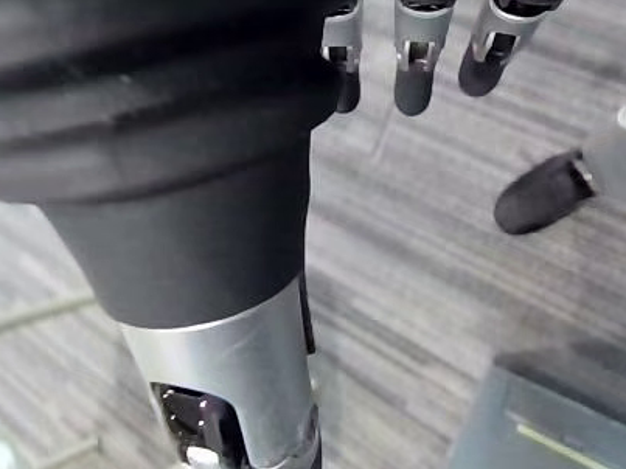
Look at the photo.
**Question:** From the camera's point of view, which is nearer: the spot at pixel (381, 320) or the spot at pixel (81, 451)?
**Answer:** The spot at pixel (381, 320).

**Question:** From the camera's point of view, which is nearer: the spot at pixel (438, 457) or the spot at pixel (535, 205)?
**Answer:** The spot at pixel (535, 205).

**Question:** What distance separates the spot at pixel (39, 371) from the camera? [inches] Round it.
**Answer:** ~42 inches.

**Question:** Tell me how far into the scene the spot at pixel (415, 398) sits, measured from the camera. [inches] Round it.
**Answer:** ~27 inches.

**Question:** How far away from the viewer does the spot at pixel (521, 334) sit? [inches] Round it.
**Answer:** ~24 inches.

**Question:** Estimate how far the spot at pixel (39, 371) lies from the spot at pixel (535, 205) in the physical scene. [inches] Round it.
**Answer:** ~41 inches.

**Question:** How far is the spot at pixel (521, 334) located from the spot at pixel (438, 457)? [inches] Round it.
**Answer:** ~9 inches.

